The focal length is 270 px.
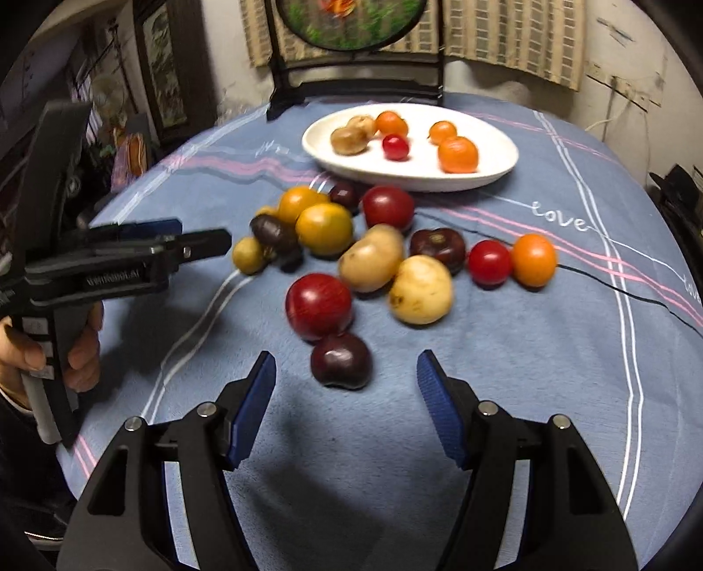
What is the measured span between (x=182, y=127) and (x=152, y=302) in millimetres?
1701

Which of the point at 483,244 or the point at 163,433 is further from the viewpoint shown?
the point at 483,244

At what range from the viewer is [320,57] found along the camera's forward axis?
34.81 inches

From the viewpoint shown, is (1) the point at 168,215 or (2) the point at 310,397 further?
(1) the point at 168,215

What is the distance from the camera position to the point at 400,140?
25.7cm

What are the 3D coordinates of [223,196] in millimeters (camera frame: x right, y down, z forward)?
(-145, -105, 278)

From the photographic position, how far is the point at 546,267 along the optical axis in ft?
0.475

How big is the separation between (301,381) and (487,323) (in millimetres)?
118

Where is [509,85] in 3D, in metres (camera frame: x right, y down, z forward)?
(0.633, -0.790, 0.690)

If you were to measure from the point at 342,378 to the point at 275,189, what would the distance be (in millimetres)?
219

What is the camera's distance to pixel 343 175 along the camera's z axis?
239 mm

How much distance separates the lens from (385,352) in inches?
5.85

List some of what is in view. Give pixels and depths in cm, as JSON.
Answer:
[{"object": "dark purple fruit", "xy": [342, 360], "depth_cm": 12.6}, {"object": "white oval plate", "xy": [497, 174], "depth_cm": 20.0}, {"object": "red fruit", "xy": [320, 305], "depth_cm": 13.6}]

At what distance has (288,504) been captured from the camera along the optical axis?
0.317 feet

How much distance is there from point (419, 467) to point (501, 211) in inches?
8.71

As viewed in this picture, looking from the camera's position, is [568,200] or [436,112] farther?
[436,112]

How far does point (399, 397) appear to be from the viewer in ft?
0.428

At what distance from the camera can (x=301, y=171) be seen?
290 mm
